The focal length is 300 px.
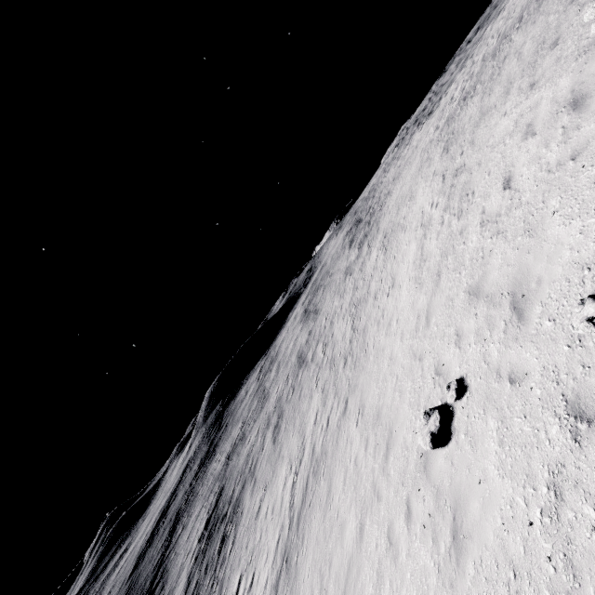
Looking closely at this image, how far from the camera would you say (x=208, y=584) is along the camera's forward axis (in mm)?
27531

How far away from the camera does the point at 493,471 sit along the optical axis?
16.1 feet

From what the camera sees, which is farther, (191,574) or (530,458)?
(191,574)

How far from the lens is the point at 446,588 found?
16.7 ft

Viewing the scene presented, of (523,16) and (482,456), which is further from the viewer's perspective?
(523,16)

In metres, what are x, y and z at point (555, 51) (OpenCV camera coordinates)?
(6.83, -6.51, 7.88)

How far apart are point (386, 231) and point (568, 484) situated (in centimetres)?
2263

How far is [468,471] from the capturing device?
548 centimetres

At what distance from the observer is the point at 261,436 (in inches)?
1380

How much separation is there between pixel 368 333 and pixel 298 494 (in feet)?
34.8

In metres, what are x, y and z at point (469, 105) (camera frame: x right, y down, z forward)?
(9.17, -10.26, 15.90)

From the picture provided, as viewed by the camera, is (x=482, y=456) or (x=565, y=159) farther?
(x=565, y=159)

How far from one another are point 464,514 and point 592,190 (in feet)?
19.2

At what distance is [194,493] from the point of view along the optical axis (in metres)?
52.9

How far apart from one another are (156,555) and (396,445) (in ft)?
206

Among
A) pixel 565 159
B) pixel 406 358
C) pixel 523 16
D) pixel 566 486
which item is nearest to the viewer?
pixel 566 486

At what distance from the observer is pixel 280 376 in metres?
42.4

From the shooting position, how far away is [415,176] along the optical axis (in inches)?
922

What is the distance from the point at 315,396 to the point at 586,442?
20.4 meters

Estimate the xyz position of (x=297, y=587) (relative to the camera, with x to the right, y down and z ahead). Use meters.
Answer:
(0.02, 12.72, 13.07)

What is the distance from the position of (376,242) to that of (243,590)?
2804 centimetres

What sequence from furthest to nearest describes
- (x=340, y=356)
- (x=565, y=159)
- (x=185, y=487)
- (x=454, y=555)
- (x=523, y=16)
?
(x=185, y=487) → (x=340, y=356) → (x=523, y=16) → (x=565, y=159) → (x=454, y=555)

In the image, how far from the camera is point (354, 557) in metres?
9.07
